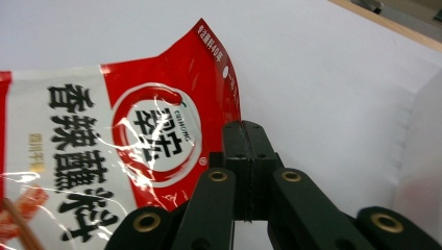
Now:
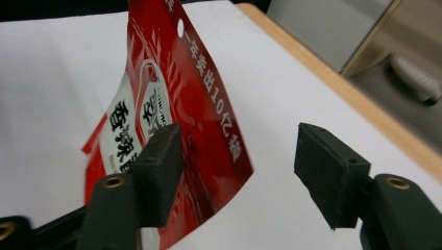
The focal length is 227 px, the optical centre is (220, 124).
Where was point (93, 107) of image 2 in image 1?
out of view
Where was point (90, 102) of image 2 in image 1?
out of view
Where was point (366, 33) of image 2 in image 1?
out of view
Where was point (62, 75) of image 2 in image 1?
out of view
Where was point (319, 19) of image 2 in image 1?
out of view
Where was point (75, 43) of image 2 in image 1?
out of view
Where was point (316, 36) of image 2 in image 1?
out of view
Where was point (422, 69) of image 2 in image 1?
out of view
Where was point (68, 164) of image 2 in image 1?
out of view
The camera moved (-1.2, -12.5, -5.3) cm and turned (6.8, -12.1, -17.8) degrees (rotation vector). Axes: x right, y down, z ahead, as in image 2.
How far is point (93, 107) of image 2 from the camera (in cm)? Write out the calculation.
Match in image 1: out of view, so can't triangulate
Estimated depth ≈ 30.7 cm
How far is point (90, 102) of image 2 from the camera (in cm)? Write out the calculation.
Match in image 1: out of view, so can't triangulate
Estimated depth ≈ 31.1 cm
